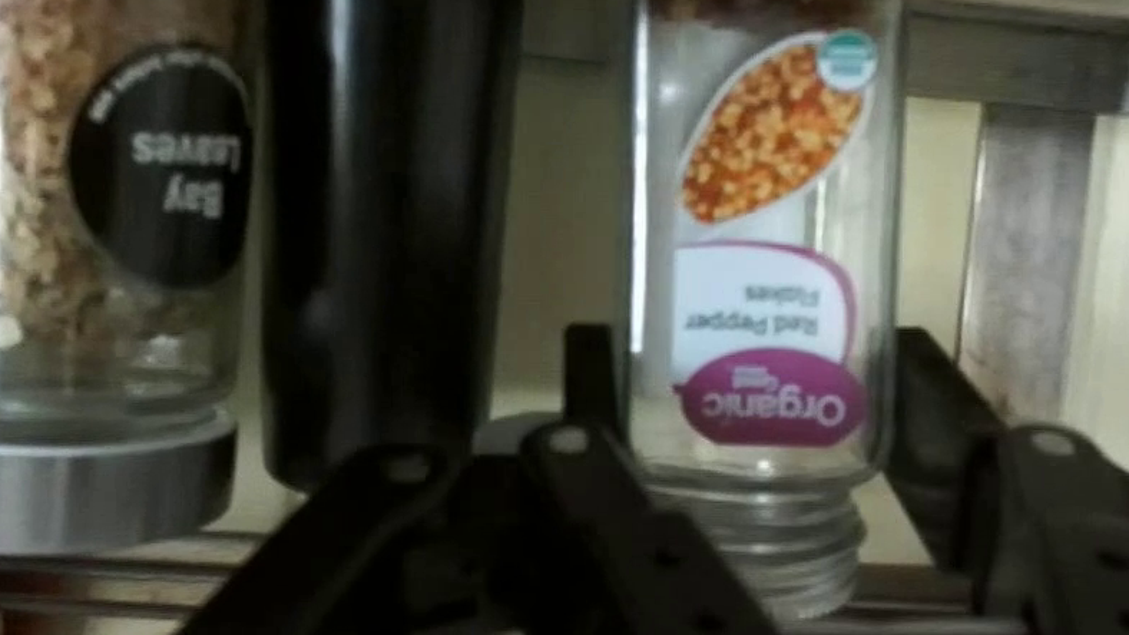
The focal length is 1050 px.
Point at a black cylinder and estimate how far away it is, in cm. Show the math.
Position in the image: (390, 15)
Edges: (270, 210), (502, 222)
Apparent size = sqrt((502 - 270)**2 + (222 - 210)**2) = 232 px
Physical size ~ 3.3 cm
Depth = focal length * physical size / apparent size = 1050 * 3.3 / 232 = 14.9 cm
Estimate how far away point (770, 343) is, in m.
0.149
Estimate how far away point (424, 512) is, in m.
0.111
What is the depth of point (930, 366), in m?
0.148
